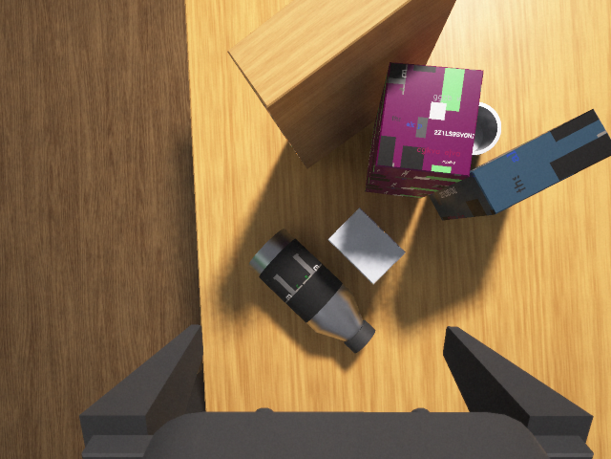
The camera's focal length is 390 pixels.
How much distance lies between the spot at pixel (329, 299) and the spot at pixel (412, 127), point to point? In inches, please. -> 7 inches
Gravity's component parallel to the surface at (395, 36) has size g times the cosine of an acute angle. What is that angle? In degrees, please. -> 0 deg
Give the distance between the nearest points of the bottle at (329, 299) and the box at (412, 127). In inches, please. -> 3 inches
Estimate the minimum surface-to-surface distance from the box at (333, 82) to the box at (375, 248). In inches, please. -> 3 inches
